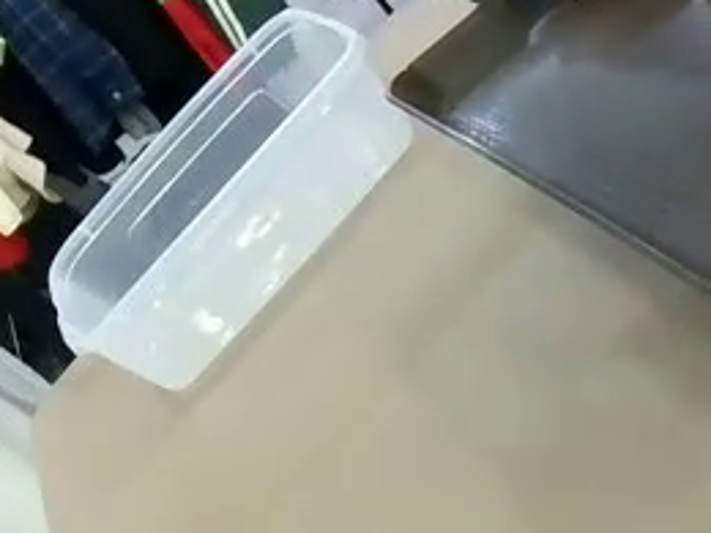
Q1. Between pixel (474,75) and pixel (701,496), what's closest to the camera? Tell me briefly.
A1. Looks like pixel (701,496).

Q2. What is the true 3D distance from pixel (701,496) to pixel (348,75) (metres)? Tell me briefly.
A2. Straight line: 0.431 m.

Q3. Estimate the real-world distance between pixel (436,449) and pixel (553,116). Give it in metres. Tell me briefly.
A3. I get 0.201 m.

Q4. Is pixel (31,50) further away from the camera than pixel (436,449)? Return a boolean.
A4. True

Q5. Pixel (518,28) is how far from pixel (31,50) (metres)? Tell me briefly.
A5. Approximately 1.417 m.

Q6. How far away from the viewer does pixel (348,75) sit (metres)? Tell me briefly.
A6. Estimated at 0.735 m.

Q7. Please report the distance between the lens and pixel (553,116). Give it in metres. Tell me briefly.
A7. I'd estimate 0.541 m.

